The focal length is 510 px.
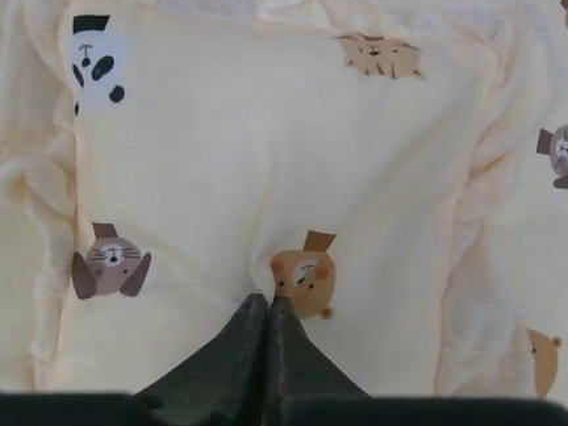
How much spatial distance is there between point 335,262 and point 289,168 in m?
0.031

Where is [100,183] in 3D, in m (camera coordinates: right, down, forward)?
(-0.053, -0.008, 0.150)

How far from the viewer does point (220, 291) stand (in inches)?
5.82

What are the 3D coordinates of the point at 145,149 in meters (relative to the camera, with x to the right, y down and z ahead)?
(-0.039, -0.018, 0.147)

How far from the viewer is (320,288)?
15.2cm

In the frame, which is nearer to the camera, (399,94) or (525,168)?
(399,94)

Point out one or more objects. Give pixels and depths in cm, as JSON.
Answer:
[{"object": "small matching pillow", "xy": [268, 154], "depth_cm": 14.7}]

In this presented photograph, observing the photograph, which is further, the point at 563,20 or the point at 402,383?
the point at 563,20

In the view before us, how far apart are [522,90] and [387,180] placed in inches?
2.99

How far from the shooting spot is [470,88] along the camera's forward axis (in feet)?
0.557

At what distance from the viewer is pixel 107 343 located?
144 mm

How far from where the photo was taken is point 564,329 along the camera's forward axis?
177mm

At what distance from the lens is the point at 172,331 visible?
144 mm

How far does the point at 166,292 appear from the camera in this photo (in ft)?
0.481

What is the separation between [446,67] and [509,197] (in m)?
0.054

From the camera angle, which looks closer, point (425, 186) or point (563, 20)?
point (425, 186)

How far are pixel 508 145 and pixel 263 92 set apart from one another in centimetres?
9.6

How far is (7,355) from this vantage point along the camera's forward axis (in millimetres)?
146
